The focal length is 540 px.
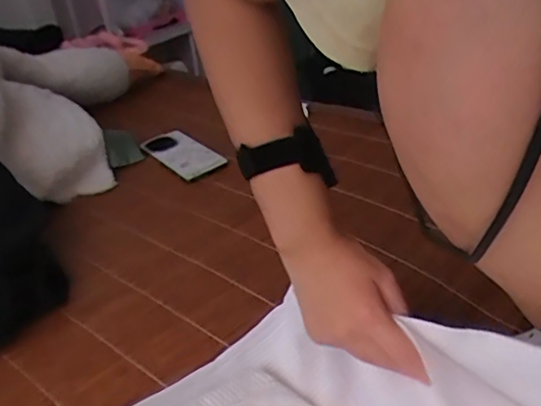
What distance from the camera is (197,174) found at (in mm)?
798

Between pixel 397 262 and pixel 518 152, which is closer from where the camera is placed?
pixel 518 152

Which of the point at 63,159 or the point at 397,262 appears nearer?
the point at 397,262

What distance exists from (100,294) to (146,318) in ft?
0.227

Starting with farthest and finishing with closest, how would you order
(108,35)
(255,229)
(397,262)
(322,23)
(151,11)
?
(151,11) → (108,35) → (255,229) → (397,262) → (322,23)

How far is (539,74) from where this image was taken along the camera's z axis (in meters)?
0.192

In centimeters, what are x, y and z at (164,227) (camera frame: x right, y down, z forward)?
(-13.7, 3.1, 69.7)

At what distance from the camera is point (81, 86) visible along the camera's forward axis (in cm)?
93.8

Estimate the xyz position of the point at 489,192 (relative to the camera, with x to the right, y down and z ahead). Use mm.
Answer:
(95, -4, 234)

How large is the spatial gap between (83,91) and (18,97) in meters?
0.186

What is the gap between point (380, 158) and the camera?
821mm

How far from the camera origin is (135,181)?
2.586ft

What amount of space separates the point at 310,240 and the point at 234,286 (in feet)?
0.649

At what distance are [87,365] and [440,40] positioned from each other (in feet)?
1.458

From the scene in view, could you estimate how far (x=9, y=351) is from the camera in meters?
0.535

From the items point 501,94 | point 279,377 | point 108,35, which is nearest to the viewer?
point 501,94

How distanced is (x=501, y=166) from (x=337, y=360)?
31.2 centimetres

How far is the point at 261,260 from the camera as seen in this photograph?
0.630 metres

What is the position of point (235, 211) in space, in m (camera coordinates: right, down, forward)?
(-0.046, 0.011, 0.714)

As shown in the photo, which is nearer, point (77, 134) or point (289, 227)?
point (289, 227)

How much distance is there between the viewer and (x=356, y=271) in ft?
1.379

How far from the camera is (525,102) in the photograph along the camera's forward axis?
197 mm

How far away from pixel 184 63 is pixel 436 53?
4.516 ft
